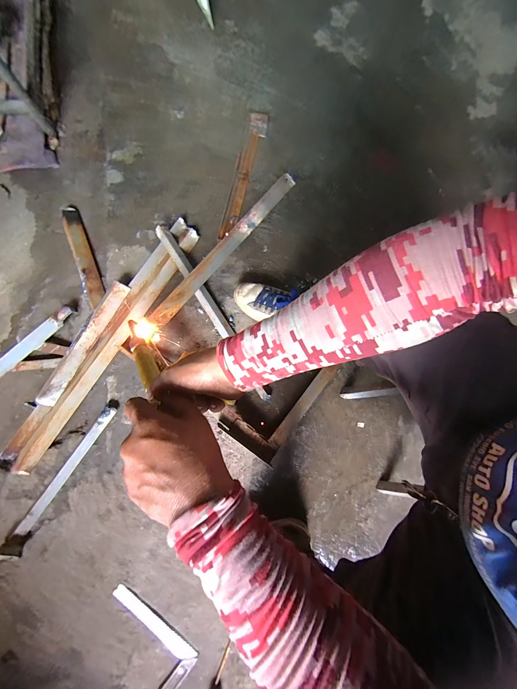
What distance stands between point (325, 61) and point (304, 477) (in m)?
1.407

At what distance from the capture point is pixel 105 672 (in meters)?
0.589

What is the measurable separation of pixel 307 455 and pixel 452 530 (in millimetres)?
369

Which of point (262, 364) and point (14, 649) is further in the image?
point (14, 649)

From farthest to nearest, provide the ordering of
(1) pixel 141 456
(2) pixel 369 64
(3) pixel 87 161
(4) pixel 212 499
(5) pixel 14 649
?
(2) pixel 369 64 > (3) pixel 87 161 > (5) pixel 14 649 > (1) pixel 141 456 > (4) pixel 212 499

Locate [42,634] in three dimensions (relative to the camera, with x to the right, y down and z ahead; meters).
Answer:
(-0.503, 0.674, 0.595)

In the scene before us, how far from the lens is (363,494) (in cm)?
68.3

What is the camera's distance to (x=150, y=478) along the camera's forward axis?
0.213 metres

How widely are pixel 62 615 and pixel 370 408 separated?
0.907m

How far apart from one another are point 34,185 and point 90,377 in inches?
26.28

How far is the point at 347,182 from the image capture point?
0.816 m

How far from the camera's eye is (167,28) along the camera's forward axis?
0.991 m

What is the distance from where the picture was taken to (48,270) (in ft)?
2.546

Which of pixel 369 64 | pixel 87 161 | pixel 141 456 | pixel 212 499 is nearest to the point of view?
pixel 212 499

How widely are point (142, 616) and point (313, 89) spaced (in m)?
1.743

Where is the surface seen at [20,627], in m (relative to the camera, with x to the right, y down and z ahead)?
(-0.555, 0.658, 0.596)

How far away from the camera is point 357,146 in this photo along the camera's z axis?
85.9 centimetres

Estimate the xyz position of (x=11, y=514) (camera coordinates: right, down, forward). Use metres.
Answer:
(-0.614, 0.423, 0.638)

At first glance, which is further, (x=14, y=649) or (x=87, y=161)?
(x=87, y=161)

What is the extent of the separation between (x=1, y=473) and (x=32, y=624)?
35.5 centimetres

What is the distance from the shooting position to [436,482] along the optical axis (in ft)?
1.203

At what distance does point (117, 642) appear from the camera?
1.976 ft

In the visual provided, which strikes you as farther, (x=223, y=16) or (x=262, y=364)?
(x=223, y=16)
